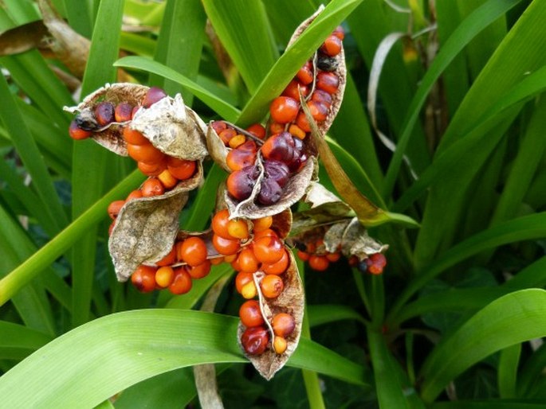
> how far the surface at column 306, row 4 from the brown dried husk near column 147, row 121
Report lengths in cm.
12.7 cm
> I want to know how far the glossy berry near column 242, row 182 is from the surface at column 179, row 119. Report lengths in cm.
2.7 cm
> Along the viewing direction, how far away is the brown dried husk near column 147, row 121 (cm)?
24.5 cm
